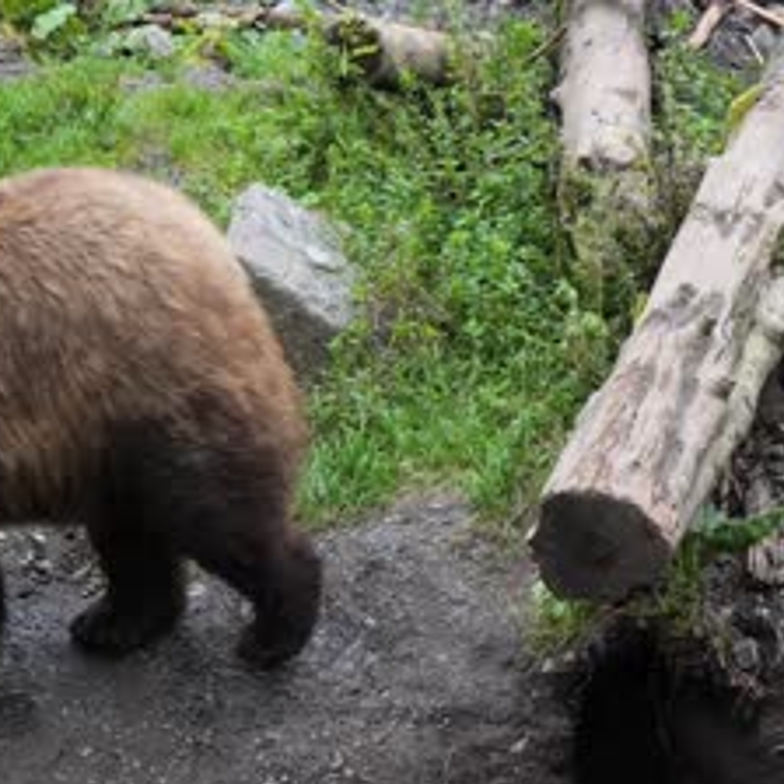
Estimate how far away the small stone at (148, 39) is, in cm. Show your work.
Endpoints: (121, 37), (177, 47)
Real size ≈ 27.1 cm
Size in the image = √((177 − 121)² + (47 − 37)²) = 57 px
Focal length ≈ 2180 px
Depth = focal length × real size ÷ size in the image = 2180 × 27.1 ÷ 57 = 1036.5 cm
